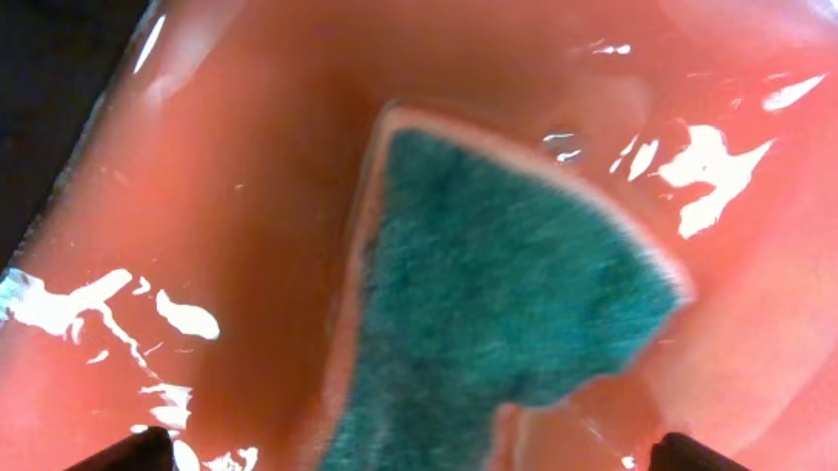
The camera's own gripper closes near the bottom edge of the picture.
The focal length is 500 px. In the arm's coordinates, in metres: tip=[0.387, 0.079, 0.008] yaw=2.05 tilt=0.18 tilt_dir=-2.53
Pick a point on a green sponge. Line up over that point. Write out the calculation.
Green sponge: pixel (523, 293)
Going straight down, the gripper lands at: (409, 453)
Error right in the image ≈ 0.020 m
Error up in the image ≈ 0.032 m
Image right, in the arm's axes = (cos(yaw), sin(yaw)) = (cos(2.05), sin(2.05)) = (-0.461, 0.887)
Image up, in the arm's axes = (-sin(yaw), cos(yaw)) = (-0.887, -0.461)
Move = error right * image right + error up * image up = 0.020 * (-0.461, 0.887) + 0.032 * (-0.887, -0.461) = (-0.038, 0.003) m
New position = tip + move = (0.387, 0.079) + (-0.038, 0.003) = (0.349, 0.082) m
Length of the move = sqrt((-0.038)^2 + 0.003^2) = 0.038 m
Lined up before the move (within 0.02 m)? 0.038 >= 0.02, so no
